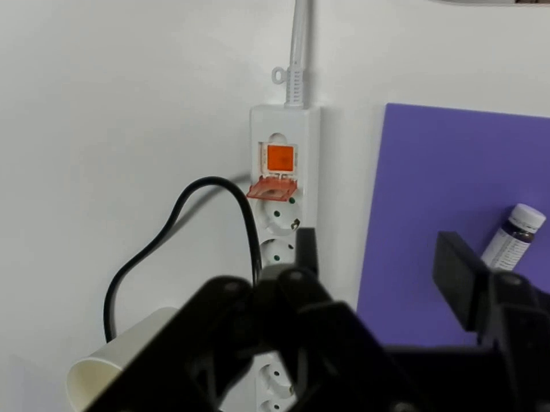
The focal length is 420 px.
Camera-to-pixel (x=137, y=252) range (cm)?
45.7 cm
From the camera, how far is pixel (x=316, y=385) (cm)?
8.8 cm
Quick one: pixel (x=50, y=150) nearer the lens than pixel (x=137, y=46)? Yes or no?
no
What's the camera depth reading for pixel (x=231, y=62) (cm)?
35.7 cm
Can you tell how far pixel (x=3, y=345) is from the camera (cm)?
58.2 cm
